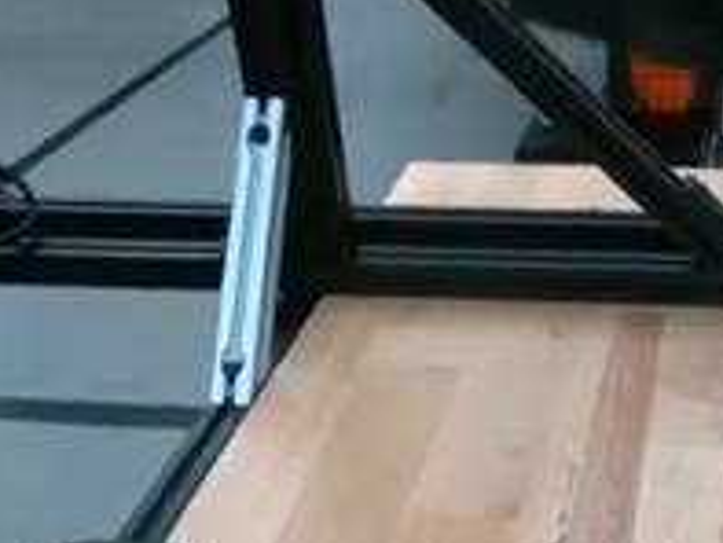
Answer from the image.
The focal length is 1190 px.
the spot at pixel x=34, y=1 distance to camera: 4614 millimetres
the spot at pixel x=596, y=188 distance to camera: 722 millimetres
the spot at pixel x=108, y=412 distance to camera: 2277 millimetres
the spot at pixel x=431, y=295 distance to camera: 642 millimetres
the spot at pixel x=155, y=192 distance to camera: 3059 millimetres
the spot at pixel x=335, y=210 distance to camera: 640 millimetres
